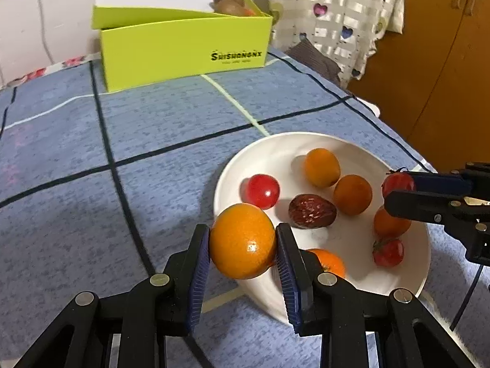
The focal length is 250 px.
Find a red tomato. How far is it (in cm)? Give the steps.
Position in the image: (262, 190)
Endpoints: (246, 183), (278, 198)
Size in pixels = sqrt((278 - 246)**2 + (198 - 183)**2) = 35 px
Real size ~ 2.7 cm
Depth = focal length * real size / size in pixels = 250 * 2.7 / 35 = 19.3 cm
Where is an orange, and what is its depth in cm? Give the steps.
Position in the image: (243, 246)
Endpoints: (209, 241), (275, 241)
Size in pixels = 275 - 209 = 66 px
Real size ~ 2.9 cm
Depth = focal length * real size / size in pixels = 250 * 2.9 / 66 = 11.0 cm
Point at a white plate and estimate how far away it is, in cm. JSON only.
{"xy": [278, 155], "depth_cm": 24.5}
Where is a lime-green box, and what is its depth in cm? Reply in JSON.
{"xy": [149, 41], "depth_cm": 30.1}
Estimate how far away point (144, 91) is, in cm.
32.6
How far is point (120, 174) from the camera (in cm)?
22.1
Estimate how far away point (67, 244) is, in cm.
16.2
